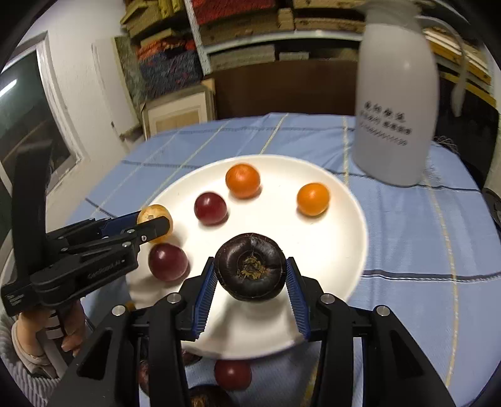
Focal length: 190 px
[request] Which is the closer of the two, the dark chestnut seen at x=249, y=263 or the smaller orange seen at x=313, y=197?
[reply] The dark chestnut.
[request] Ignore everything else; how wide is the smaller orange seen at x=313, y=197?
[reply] 3.5 cm.
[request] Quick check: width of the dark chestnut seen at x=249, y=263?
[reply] 4.3 cm.
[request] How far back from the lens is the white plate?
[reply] 18.1 cm.
